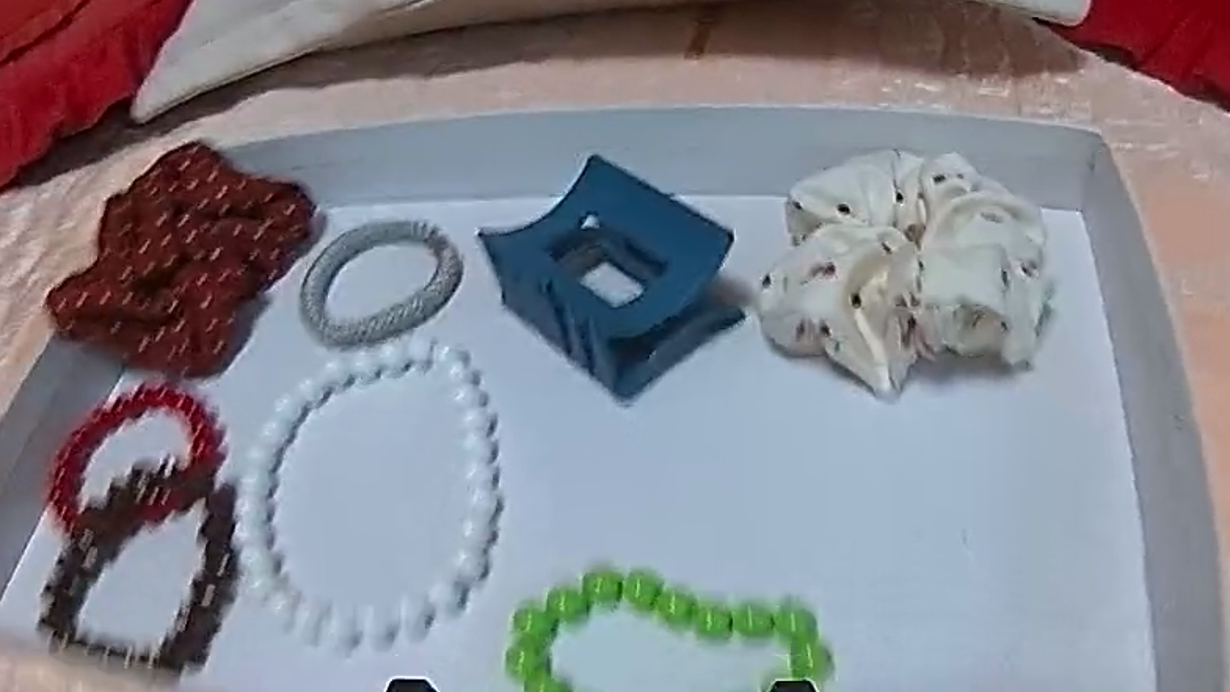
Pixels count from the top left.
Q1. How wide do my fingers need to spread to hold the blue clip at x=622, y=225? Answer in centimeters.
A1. ~5.7 cm

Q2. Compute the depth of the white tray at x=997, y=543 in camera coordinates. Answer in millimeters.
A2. ~219 mm

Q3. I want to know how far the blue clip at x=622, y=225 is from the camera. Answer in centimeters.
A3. ~27.2 cm

